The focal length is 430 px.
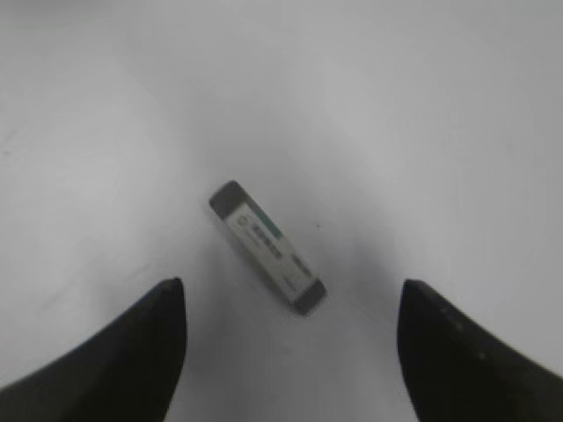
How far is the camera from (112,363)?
0.254 feet

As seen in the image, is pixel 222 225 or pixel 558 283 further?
pixel 558 283

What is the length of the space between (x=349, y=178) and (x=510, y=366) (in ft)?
0.433

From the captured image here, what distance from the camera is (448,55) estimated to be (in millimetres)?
219

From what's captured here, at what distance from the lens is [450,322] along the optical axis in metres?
0.093

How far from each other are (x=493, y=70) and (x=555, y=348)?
0.470 feet

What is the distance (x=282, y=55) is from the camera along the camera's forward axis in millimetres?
202

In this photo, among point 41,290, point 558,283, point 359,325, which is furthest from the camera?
point 558,283

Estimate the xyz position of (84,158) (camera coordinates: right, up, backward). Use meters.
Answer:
(-0.081, 0.015, -0.180)

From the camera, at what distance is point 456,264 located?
0.210 meters

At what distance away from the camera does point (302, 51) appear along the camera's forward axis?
0.668ft

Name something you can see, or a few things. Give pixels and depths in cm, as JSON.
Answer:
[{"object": "eraser", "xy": [268, 247], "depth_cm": 18.3}]

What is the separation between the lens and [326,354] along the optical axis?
0.194m

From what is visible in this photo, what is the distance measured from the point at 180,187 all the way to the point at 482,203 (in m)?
0.146

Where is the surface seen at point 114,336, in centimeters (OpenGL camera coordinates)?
(-3.3, -2.8, -8.7)

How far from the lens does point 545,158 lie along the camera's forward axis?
22.5cm

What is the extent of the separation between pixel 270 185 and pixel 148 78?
0.070 m

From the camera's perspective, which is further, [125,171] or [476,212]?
[476,212]
